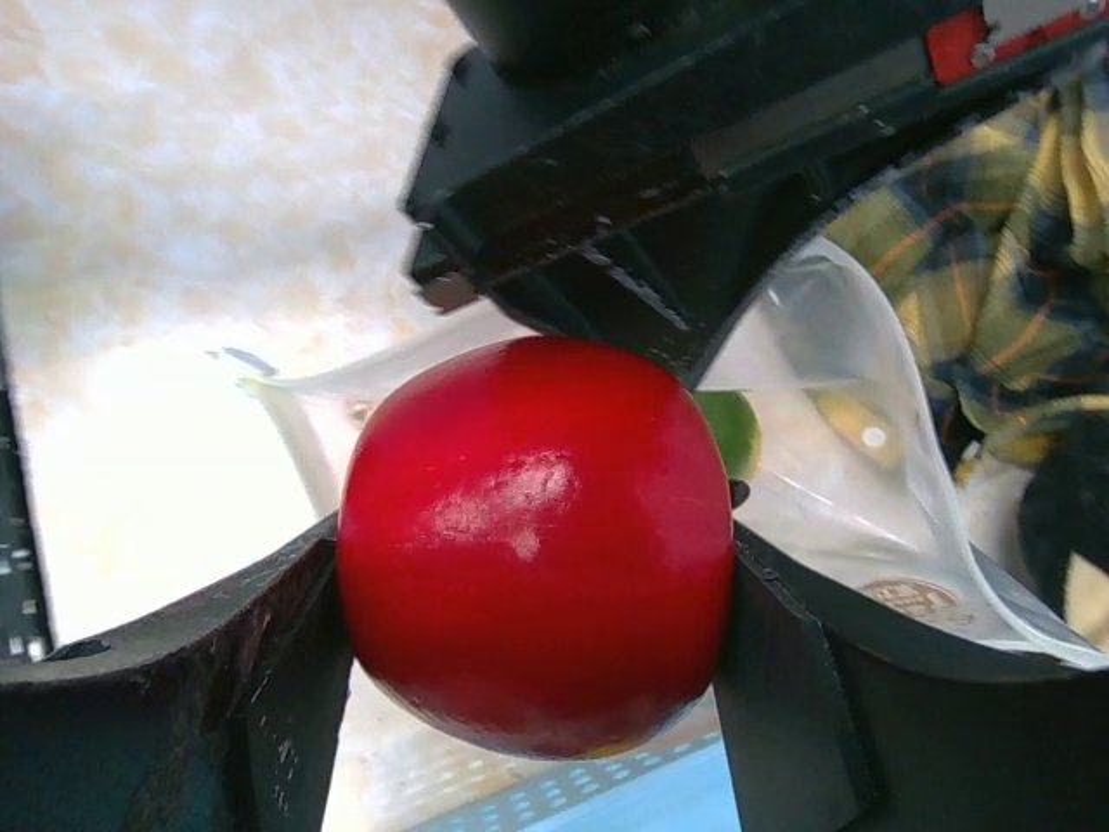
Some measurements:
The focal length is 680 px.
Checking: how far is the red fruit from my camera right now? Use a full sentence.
Looking through the camera, the red fruit is about 0.099 m away.

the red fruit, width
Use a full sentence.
The red fruit measures 0.063 m across.

